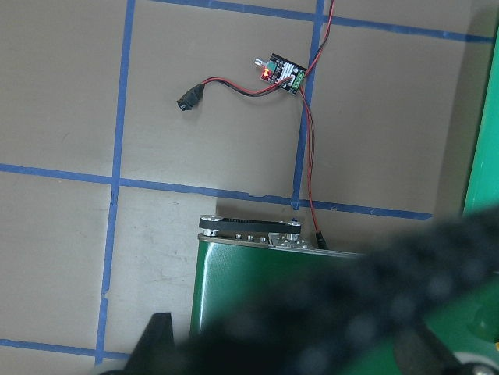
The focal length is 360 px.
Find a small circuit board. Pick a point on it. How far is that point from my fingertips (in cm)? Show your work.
Where the fingertips would meet: at (279, 318), depth ≈ 16.0 cm
Small circuit board: at (277, 68), depth ≈ 45.9 cm
Forward = object depth - fingertip depth = 45.9 - 16.0 = 29.9 cm
Right of the fingertips ≈ 2.1 cm
Down from the fingertips ≈ -21.0 cm
Straight-line distance = sqrt(forward^2 + right^2 + down^2) = sqrt(29.9^2 + 2.1^2 + (-21.0)^2) = 36.6 cm
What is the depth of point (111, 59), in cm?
46.2
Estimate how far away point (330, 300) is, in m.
0.142
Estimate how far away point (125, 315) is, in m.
0.489
